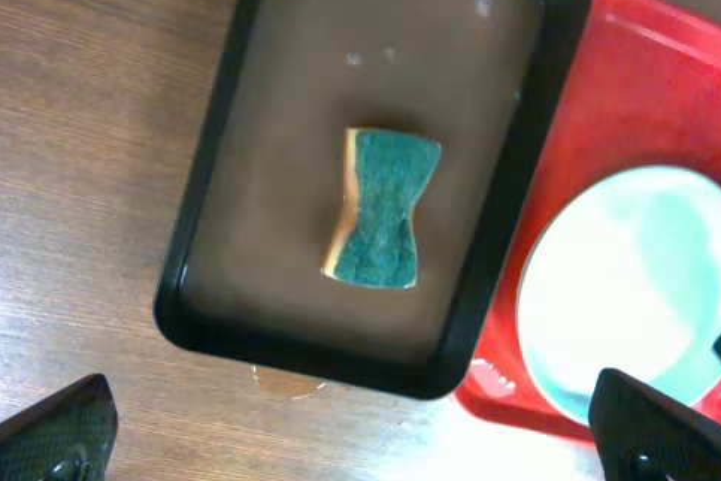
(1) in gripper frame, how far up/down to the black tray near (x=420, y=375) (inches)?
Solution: Down 6.3 inches.
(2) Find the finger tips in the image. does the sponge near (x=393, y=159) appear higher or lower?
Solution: Higher.
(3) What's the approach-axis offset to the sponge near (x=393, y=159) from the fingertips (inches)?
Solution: 7.6 inches.
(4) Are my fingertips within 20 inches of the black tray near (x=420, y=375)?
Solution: Yes.
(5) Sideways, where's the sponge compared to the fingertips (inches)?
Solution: Right 0.8 inches.
